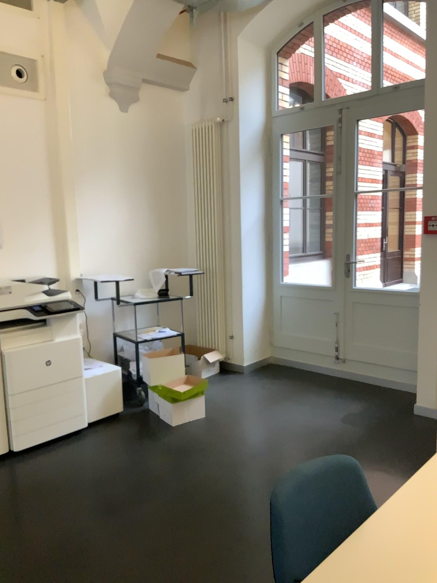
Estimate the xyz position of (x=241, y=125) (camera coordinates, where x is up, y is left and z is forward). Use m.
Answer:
(1.62, -0.24, 4.96)

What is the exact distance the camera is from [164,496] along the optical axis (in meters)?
2.79

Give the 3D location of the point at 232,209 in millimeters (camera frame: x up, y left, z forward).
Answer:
(764, -148, 4934)

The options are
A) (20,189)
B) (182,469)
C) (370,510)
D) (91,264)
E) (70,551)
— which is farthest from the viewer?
(91,264)

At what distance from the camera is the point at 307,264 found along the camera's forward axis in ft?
16.4

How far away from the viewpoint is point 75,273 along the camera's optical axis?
14.8ft

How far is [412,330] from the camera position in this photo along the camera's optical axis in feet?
14.2

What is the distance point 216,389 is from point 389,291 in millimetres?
1856

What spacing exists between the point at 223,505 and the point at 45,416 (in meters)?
1.55

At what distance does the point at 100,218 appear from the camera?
184 inches

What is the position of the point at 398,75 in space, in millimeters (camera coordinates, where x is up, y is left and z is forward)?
(1854, -1597, 4312)

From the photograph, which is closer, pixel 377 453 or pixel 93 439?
pixel 377 453

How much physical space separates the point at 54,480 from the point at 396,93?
3.99 metres

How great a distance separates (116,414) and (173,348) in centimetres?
77

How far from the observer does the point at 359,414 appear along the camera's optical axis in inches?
154

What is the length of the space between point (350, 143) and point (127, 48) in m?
2.23

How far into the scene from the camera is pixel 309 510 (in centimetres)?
130

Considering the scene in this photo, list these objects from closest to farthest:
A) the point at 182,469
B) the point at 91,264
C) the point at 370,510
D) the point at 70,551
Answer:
the point at 370,510 → the point at 70,551 → the point at 182,469 → the point at 91,264

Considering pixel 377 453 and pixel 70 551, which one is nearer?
pixel 70 551

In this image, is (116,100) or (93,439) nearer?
(93,439)

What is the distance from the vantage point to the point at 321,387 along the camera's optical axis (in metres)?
4.61

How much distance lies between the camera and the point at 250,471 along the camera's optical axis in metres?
3.05

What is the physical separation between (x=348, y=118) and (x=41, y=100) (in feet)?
8.98
